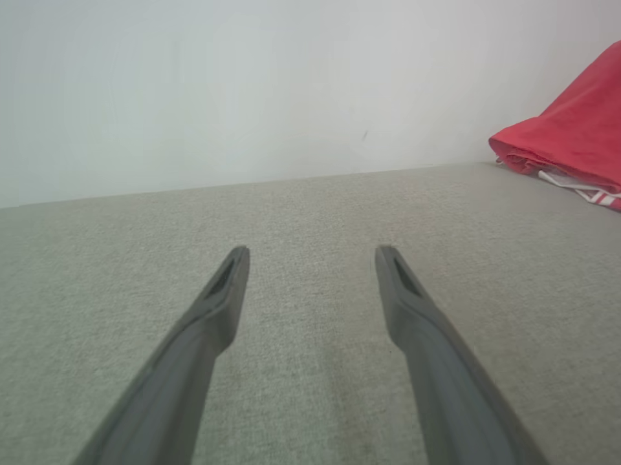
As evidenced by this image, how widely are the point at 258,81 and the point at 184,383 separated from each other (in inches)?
18.61

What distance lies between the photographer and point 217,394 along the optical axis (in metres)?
0.140

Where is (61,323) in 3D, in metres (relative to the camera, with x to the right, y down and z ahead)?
(-0.143, 0.053, 0.173)

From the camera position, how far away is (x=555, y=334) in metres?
0.168

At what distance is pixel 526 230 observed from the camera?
0.255 metres

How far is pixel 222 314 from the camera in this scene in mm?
79

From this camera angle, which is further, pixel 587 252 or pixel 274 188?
pixel 274 188

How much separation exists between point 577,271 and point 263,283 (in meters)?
0.215

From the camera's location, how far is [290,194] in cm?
32.3

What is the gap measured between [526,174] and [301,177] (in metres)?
0.325

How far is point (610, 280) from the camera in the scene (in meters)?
0.204

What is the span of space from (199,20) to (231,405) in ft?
1.506

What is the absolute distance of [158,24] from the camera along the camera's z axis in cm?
39.9

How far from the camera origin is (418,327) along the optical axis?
3.09 inches

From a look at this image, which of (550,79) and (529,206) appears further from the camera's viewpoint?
(550,79)

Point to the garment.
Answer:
[615, 116]

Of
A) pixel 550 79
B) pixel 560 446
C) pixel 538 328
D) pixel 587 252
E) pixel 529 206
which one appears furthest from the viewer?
pixel 550 79

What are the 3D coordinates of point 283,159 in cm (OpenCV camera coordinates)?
(-4.4, -12.0, 52.5)
